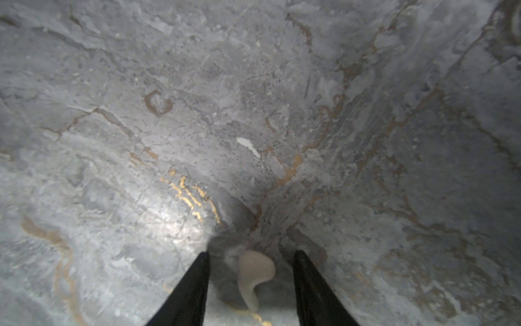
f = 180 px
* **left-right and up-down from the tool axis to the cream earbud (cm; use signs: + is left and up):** [0.0, -0.6]
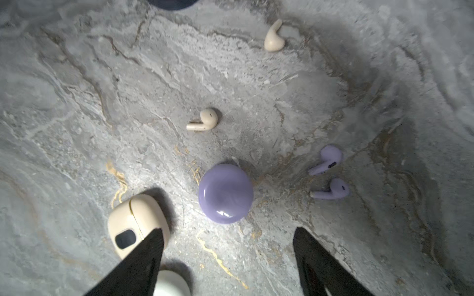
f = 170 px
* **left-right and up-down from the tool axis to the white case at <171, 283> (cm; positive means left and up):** [5.2, -8.1]
